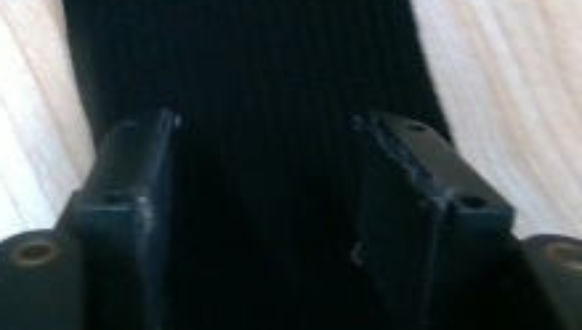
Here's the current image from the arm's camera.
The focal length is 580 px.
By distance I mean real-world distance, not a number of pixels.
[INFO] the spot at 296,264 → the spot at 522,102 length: 7.1 centimetres
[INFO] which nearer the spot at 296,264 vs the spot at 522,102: The spot at 296,264
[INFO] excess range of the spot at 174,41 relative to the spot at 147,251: 4.8 centimetres
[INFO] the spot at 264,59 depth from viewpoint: 10.3 centimetres
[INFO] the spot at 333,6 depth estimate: 11.1 centimetres
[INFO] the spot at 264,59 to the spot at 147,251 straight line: 4.6 centimetres
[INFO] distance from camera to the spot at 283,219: 9.9 centimetres
